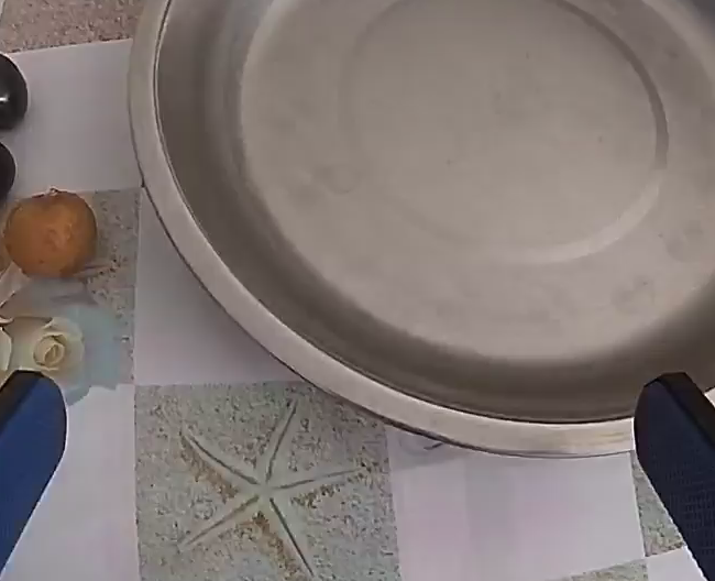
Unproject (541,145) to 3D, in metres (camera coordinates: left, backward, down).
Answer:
(-0.060, -0.209, -0.046)

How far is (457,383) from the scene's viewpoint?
0.560 feet

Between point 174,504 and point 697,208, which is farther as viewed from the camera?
point 697,208

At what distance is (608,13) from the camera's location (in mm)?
230

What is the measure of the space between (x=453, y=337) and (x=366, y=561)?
65mm

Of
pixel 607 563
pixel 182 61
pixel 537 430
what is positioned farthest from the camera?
pixel 182 61

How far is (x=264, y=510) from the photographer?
6.57 inches

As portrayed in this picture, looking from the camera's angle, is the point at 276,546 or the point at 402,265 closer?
the point at 276,546

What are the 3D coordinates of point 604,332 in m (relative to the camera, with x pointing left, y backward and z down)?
(-0.071, -0.187, 0.014)

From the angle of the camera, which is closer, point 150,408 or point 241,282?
point 241,282

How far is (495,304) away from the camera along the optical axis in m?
0.189

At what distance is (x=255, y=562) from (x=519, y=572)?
0.067 m

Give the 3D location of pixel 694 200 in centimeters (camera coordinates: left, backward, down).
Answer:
(-11.2, -20.3, -2.6)

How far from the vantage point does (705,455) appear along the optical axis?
83 mm

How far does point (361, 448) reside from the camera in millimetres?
174

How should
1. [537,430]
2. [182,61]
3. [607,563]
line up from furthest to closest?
[182,61] > [607,563] > [537,430]

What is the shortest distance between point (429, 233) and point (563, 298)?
4.4 cm

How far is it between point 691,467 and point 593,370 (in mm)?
94

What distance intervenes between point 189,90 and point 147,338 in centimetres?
7.3

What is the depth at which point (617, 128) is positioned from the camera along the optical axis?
212 mm

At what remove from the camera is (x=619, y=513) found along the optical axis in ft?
0.553

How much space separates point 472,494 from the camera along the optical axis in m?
0.170

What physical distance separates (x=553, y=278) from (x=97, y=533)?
0.146 meters
